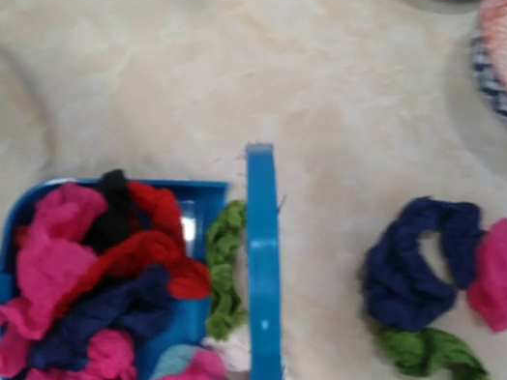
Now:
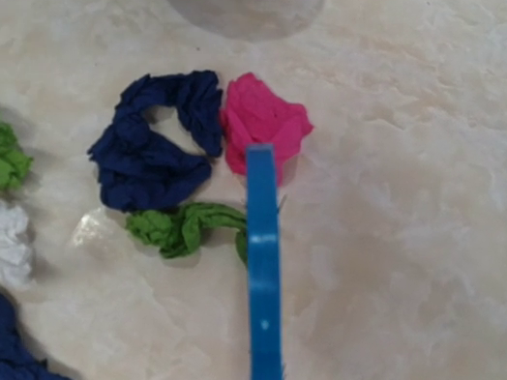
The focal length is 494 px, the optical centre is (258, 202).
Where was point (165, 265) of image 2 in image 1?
[394, 376]
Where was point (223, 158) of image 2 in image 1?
[465, 291]
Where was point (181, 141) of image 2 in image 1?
[434, 264]
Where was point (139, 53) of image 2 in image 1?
[417, 164]
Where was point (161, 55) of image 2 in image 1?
[435, 172]
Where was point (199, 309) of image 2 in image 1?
out of view
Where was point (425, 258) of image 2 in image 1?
out of view
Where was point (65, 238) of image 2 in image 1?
[318, 326]
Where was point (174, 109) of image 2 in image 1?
[436, 231]
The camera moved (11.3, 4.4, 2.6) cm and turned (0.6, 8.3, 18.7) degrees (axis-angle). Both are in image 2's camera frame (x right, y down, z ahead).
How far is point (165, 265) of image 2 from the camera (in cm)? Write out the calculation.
Same point in image 1: (394, 376)
Lens distortion: too large to triangulate
Estimated depth ≈ 24.9 cm
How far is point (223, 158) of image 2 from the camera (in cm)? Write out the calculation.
Same point in image 1: (465, 291)
Lens distortion: too large to triangulate
Estimated depth ≈ 27.3 cm
